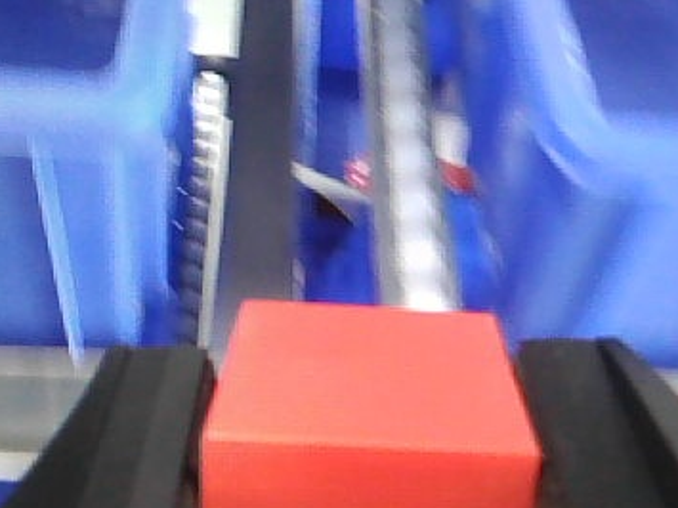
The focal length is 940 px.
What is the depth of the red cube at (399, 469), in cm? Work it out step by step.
Real size ≈ 3.3 cm
Edge pixels: (203, 469), (539, 469)
Size in the image = 539 − 203 = 336 px
Distance = focal length × real size ÷ size in the image = 940 × 3.3 ÷ 336 = 9.2 cm
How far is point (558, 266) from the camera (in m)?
0.394
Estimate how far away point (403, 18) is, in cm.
66.8
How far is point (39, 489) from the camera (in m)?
0.088
